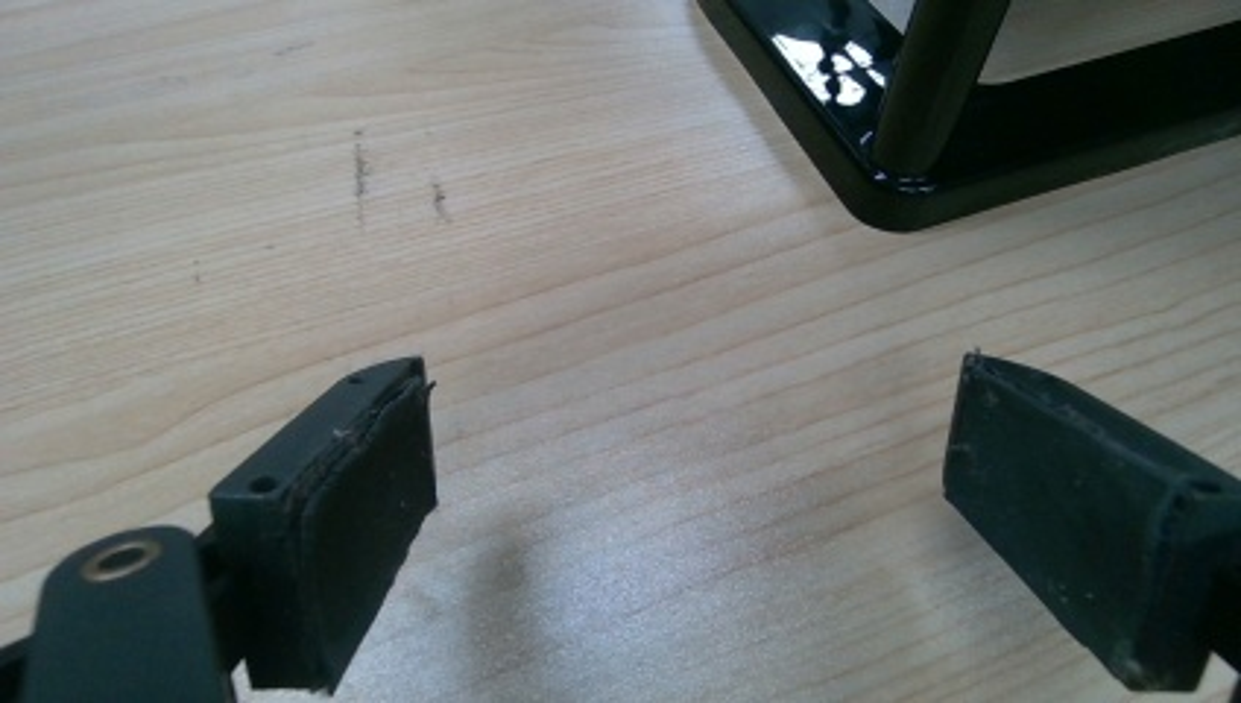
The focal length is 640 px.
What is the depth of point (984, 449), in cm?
7.9
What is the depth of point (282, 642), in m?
0.065
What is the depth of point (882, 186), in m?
0.147
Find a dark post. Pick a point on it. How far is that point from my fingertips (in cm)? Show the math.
Where the fingertips would meet: at (674, 394), depth ≈ 11.4 cm
Dark post: at (917, 133), depth ≈ 13.7 cm
Ahead = object depth - fingertip depth = 13.7 - 11.4 = 2.3 cm
Right of the fingertips ≈ 5.5 cm
Down from the fingertips ≈ -5.5 cm
Straight-line distance = √(ahead² + right² + down²) = √(2.3² + 5.5² + (-5.5)²) = 8.1 cm
